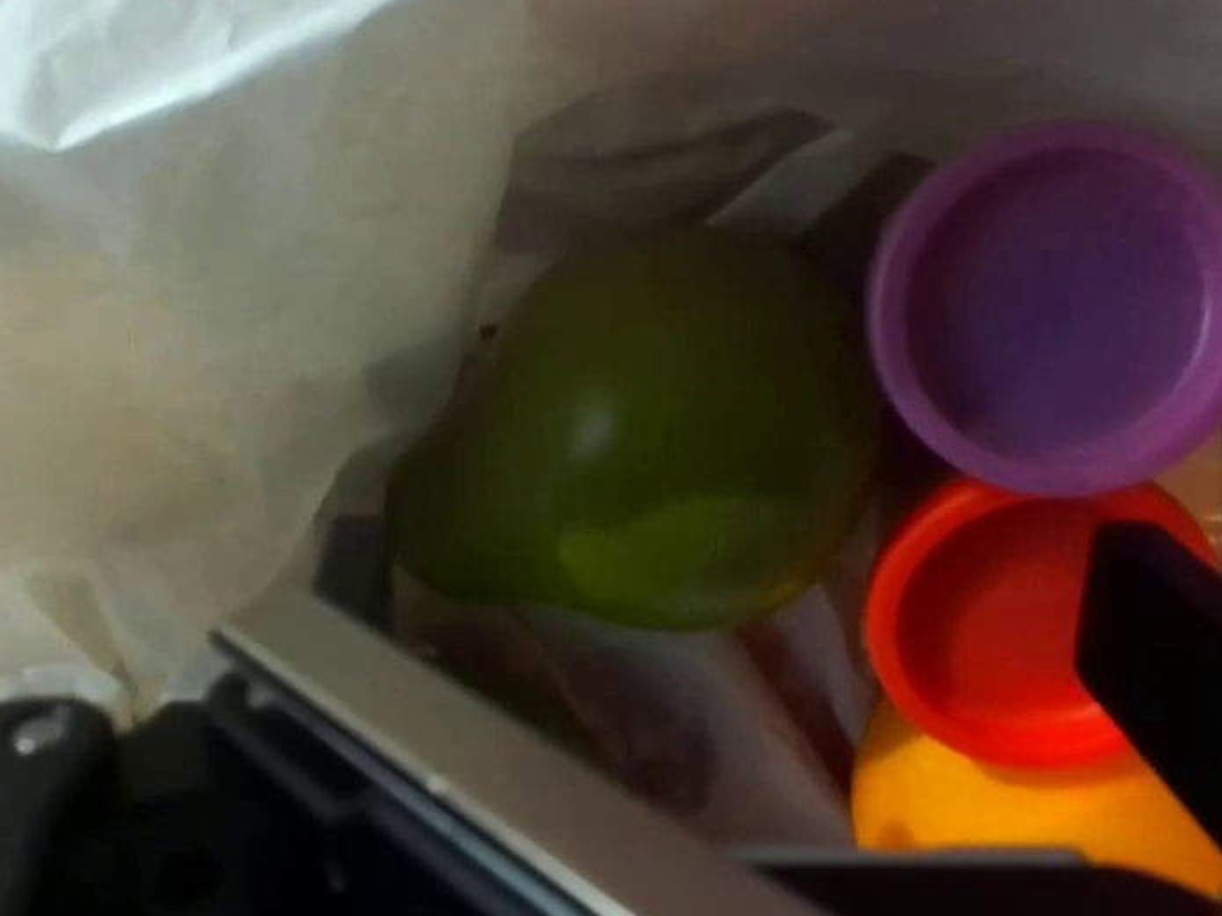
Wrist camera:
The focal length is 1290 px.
Measuring horizontal pixel position from the image's left edge, is the green pear-shaped fruit at (x=651, y=429) farther from that edge than the red cup at (x=976, y=623)? -> no
If the green pear-shaped fruit at (x=651, y=429) drifted to the left in the image and the purple cup at (x=1071, y=306) didn't move, would the two get closer horizontally? -> no
The red cup at (x=976, y=623) would end up on which side, left or right, if the picture were turned through 180°? -> left
